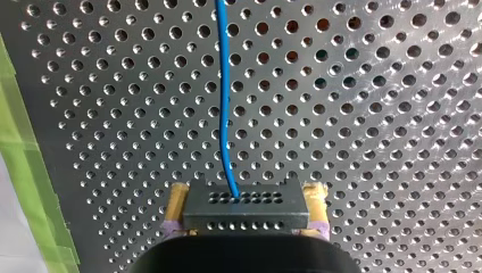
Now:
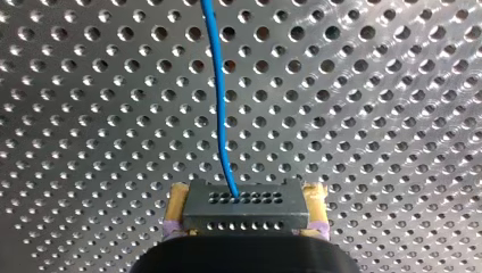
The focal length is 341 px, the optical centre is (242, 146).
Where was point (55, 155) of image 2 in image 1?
[149, 201]
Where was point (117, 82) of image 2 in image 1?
[204, 146]
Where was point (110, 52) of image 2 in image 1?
[201, 125]
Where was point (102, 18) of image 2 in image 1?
[199, 101]
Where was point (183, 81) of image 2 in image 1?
[255, 144]
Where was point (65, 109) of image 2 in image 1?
[162, 167]
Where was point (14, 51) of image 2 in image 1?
[129, 125]
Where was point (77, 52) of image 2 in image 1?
[177, 125]
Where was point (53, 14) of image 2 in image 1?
[163, 99]
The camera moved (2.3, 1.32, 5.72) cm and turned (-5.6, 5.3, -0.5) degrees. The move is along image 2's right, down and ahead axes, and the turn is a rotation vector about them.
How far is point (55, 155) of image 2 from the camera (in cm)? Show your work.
In image 1: (149, 201)
Lens distortion: small
Corrected for the turn = (149, 201) rotated by (5.6, -5.3, 0.5) degrees = (115, 167)
Parallax in x = 115 − 55 = 60 px
Pixels from centre = 115 − 242 = -127 px
Depth = (focal length × move right − pixels from centre × move ahead) ÷ parallax = (341 × 2.3 − (-127) × 5.72) ÷ 60 = (784.3 − (-726.44)) ÷ 60 = 1510.74 ÷ 60 = 25.2 cm
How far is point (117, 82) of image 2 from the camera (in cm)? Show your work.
In image 1: (204, 146)
Lens distortion: small
Corrected for the turn = (204, 146) rotated by (5.6, -5.3, 0.5) degrees = (171, 112)
Parallax in x = 171 − 117 = 54 px
Pixels from centre = 171 − 242 = -71 px
Depth = (focal length × move right − pixels from centre × move ahead) ÷ parallax = (341 × 2.3 − (-71) × 5.72) ÷ 54 = (784.3 − (-406.12)) ÷ 54 = 1190.42 ÷ 54 = 22.0 cm
